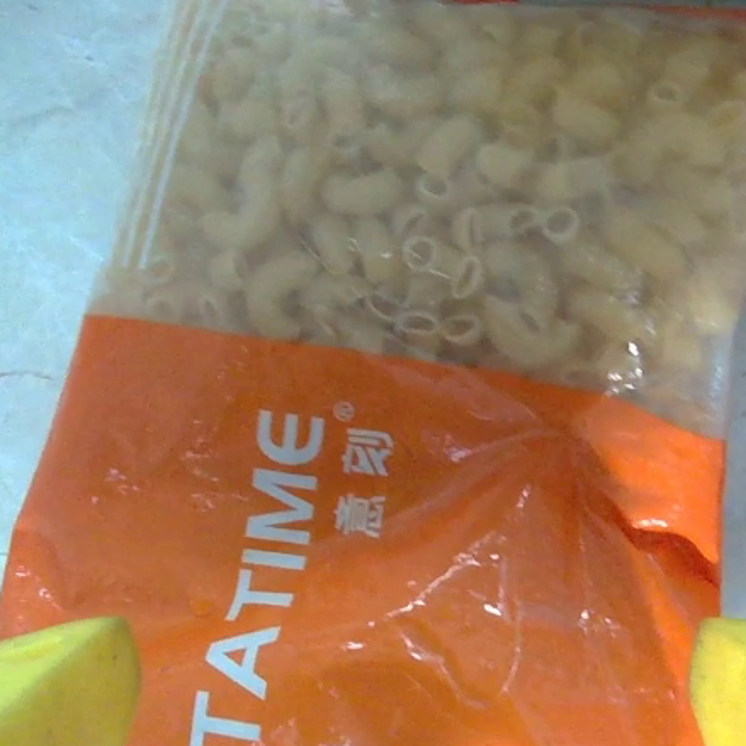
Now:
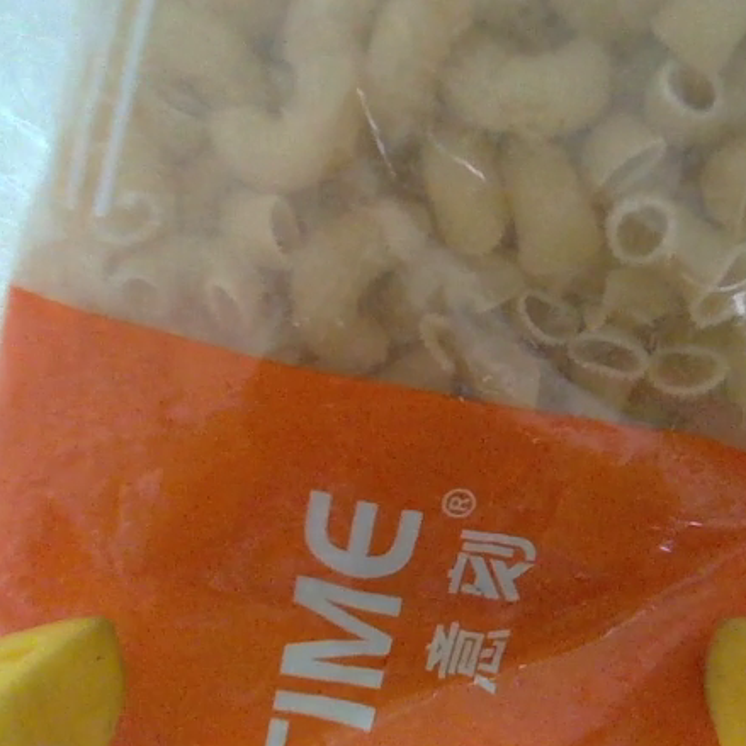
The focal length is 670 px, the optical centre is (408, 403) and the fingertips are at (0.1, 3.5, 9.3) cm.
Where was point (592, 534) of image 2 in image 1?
[424, 429]
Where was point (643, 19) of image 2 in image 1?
[410, 157]
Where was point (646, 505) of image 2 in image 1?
[452, 408]
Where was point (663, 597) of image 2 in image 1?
[473, 470]
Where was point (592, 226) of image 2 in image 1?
[398, 255]
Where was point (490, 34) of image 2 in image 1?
[339, 168]
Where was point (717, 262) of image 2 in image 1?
[459, 265]
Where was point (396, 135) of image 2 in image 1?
[296, 218]
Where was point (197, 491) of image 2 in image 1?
[194, 419]
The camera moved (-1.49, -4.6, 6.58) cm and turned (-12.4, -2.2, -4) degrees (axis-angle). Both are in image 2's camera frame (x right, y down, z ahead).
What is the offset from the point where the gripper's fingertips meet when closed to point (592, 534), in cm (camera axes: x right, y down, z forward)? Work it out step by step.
Same point in image 1: (424, 429)
Lens distortion: small
With the camera's turn undone = (424, 429) rotated by (12.4, 2.2, 4) degrees = (454, 285)
Disparity in y = 285 − 534 = -249 px
Pixels from centre = 285 − 403 = -118 px
Depth = (focal length × move down − pixels from centre × move ahead) / disparity = (670 × (-4.6) − (-118) × 6.58) / (-249) = (-3082 − (-776.44)) / (-249) = -2305.56 / (-249) = 9.3 cm
Right of the camera = (x − centre x) × depth / focal length = (592 − 408) × 9.3 / 670 = 2.6 cm
Down from the camera = (y − centre y) × depth / focal length = (534 − 403) × 9.3 / 670 = 1.8 cm
Offset = (right, down, depth) − fingertips = (2.6, 1.8, 9.3) − (0.1, 3.5, 9.3) = (2.5, -1.7, 0.0) cm
Would closing now pinch that exact spot? maybe
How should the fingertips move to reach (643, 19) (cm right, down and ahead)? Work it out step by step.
Same point in image 1: (410, 157)
Lens distortion: small
With the camera's turn undone = (410, 157) rotated by (12.4, 2.2, 4) degrees = (462, -23)
Disparity in x = 462 − 643 = -181 px
Pixels from centre = 462 − 408 = 54 px
Depth = (focal length × move right − pixels from centre × move ahead) / disparity = (670 × (-1.49) − 54 × 6.58) / (-181) = (-998.3 − 355.32) / (-181) = -1353.62 / (-181) = 7.5 cm
Right of the camera = (x − centre x) × depth / focal length = (643 − 408) × 7.5 / 670 = 2.6 cm
Down from the camera = (y − centre y) × depth / focal length = (19 − 403) × 7.5 / 670 = -4.3 cm
Offset = (right, down, depth) − fingertips = (2.6, -4.3, 7.5) − (0.1, 3.5, 9.3) = (2.5, -7.8, -1.8) cm
Would closing now pinch that exact spot? no
